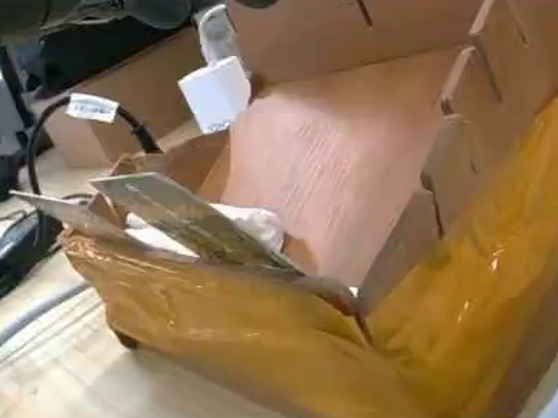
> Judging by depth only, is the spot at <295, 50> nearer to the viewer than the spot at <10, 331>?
yes
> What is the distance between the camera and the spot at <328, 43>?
0.304m
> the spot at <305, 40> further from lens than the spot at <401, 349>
yes
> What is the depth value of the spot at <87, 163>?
0.851m
